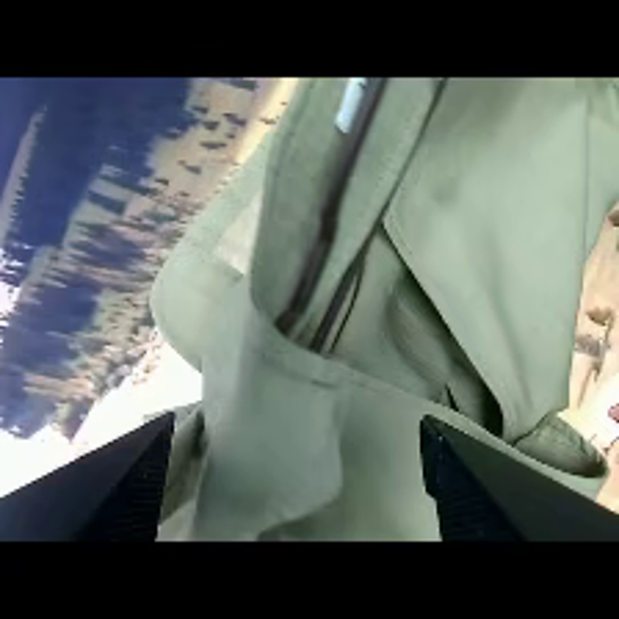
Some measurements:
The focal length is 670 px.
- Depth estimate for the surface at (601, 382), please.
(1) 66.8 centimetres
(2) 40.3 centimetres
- 2
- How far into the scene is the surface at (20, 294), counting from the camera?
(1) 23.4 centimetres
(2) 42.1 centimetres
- 2
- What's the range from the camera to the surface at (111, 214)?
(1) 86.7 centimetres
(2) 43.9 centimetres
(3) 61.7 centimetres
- 2
